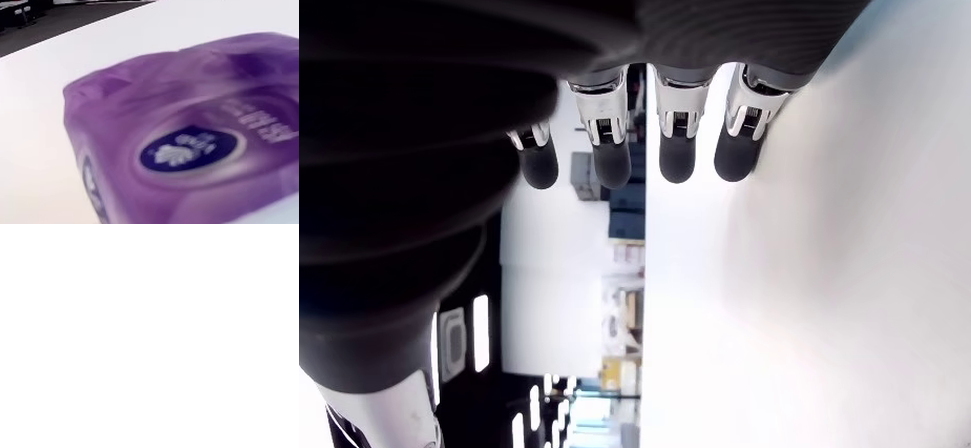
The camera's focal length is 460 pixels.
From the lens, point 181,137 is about 0.099 metres away.
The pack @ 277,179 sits 0.073 metres from the camera.
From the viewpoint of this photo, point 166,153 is 0.094 metres away.
